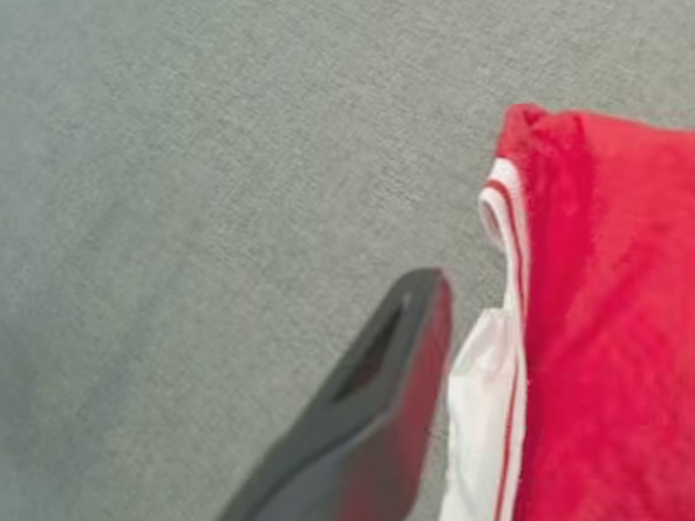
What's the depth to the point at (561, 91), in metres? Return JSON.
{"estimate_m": 0.295}
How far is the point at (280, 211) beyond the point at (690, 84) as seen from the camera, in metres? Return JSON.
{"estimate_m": 0.061}
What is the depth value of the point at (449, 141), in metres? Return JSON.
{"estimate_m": 0.309}
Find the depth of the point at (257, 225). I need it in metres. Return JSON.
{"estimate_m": 0.334}
